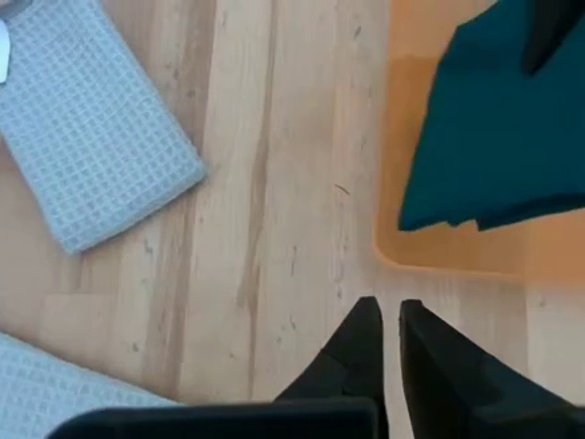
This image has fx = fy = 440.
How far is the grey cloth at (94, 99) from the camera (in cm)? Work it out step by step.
Physical span ~ 9.8 cm
Opposite edges: (9, 149), (143, 71)
Apparent span = sqrt((143 - 9)**2 + (149 - 71)**2) = 155 px
Distance = focal length * physical span / apparent span = 440 * 9.8 / 155 = 27.8 cm
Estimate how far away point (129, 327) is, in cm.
27.9
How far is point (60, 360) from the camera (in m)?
0.259
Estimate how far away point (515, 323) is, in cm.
29.6
